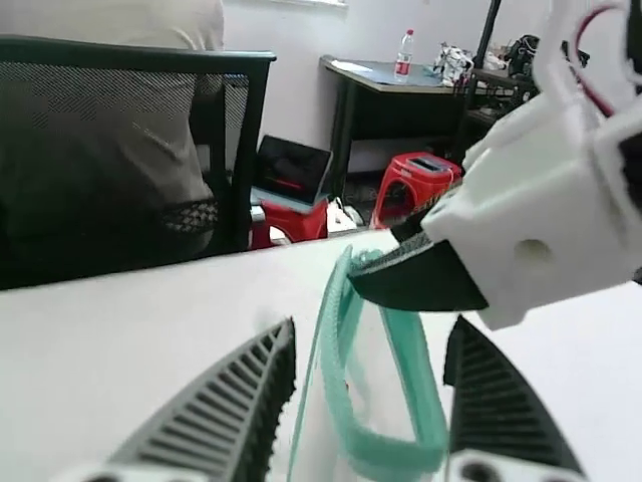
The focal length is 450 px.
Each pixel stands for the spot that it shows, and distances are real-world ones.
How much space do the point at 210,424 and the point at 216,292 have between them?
463 mm

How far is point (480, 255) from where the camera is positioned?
131mm

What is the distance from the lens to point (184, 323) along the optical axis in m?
0.48

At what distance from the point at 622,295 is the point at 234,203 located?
62.9cm

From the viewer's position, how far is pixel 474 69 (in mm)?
2160

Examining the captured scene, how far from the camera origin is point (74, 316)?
1.563 feet

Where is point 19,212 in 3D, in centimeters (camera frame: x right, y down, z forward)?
(-45.1, -4.5, 67.6)

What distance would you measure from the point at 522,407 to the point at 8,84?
707 millimetres

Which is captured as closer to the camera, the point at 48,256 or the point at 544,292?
the point at 544,292

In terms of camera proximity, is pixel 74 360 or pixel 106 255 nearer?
pixel 74 360

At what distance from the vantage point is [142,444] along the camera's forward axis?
83mm

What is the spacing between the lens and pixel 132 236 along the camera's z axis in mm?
757

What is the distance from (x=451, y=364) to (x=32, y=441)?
362 mm

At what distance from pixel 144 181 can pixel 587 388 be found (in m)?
0.66

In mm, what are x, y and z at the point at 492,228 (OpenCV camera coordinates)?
(47, -4, 126)

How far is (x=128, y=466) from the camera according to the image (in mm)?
78

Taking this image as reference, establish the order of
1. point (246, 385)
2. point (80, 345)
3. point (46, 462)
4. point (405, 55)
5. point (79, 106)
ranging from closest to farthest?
point (246, 385) → point (46, 462) → point (80, 345) → point (79, 106) → point (405, 55)

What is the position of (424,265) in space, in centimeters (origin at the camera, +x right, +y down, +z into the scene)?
(3.3, 0.7, 14.6)

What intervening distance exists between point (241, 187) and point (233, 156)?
0.191ft

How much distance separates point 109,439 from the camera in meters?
0.35

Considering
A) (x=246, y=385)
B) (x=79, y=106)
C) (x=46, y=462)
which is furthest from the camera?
(x=79, y=106)

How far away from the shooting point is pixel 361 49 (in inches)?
101.37

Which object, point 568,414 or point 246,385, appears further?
point 568,414
